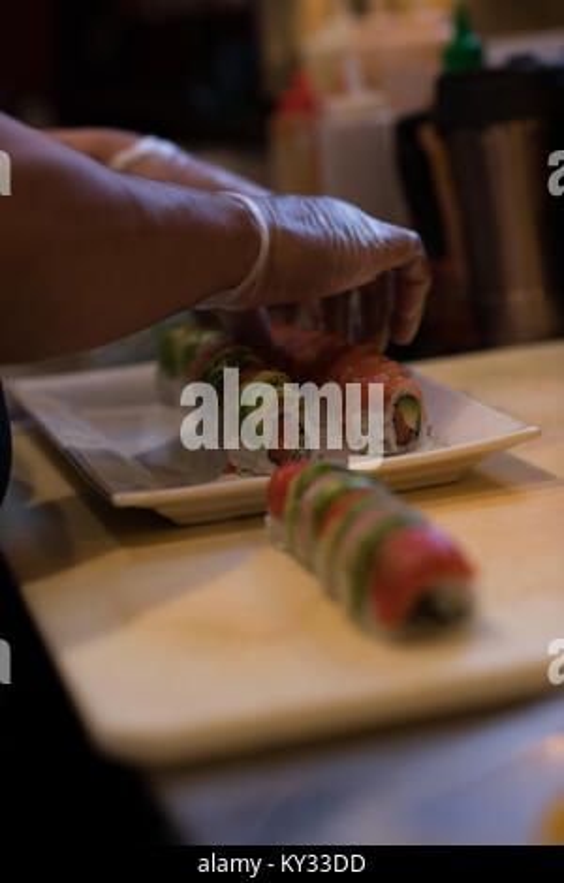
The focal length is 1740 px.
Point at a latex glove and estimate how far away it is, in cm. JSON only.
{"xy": [331, 260], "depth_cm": 94.9}
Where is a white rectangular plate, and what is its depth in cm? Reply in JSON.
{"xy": [194, 480], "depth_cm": 98.9}
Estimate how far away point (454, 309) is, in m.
1.453
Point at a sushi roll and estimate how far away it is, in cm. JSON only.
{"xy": [369, 549], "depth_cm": 75.2}
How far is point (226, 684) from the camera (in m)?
0.727
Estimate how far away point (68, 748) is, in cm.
89.8
